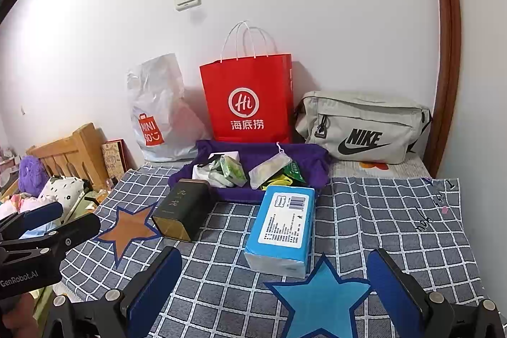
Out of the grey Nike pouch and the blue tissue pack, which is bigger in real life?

the grey Nike pouch

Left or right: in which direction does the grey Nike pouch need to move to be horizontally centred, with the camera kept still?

left

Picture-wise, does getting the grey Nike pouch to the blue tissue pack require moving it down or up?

down

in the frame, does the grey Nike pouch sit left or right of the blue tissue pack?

right

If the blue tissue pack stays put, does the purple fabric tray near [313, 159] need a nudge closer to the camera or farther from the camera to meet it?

closer

